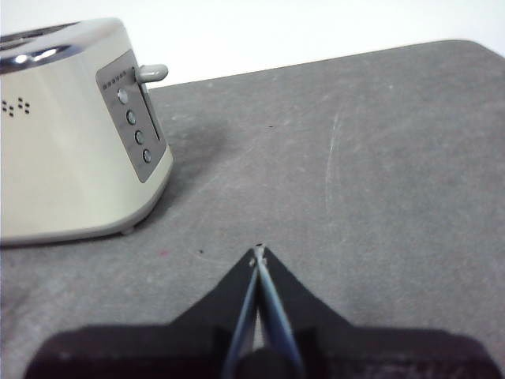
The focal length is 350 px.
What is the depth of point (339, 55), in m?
0.710
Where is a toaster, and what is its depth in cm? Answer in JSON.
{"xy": [74, 135], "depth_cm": 28.9}
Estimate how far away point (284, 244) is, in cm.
30.7
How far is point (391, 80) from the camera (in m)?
0.568
